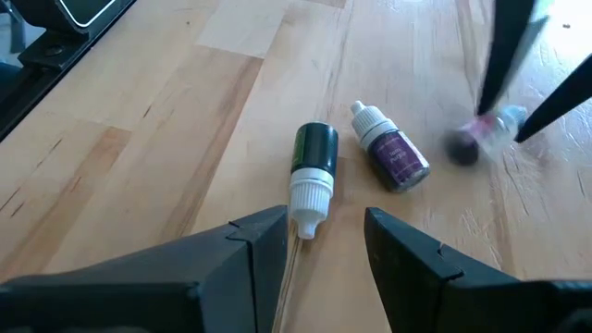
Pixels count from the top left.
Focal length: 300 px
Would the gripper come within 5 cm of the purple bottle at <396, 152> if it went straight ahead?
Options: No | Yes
Yes
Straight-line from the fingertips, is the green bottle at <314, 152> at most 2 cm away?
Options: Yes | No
No
